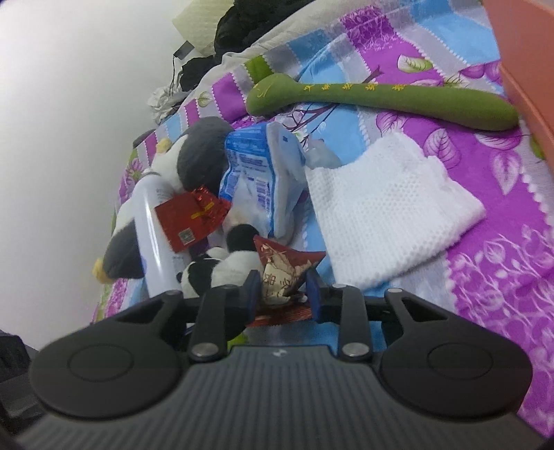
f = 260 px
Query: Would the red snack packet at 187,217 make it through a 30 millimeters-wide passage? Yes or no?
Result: No
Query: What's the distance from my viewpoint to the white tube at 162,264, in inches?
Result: 9.9 inches
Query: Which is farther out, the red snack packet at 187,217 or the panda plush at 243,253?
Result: The red snack packet
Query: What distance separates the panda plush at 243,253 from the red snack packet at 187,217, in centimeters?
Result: 11.4 centimeters
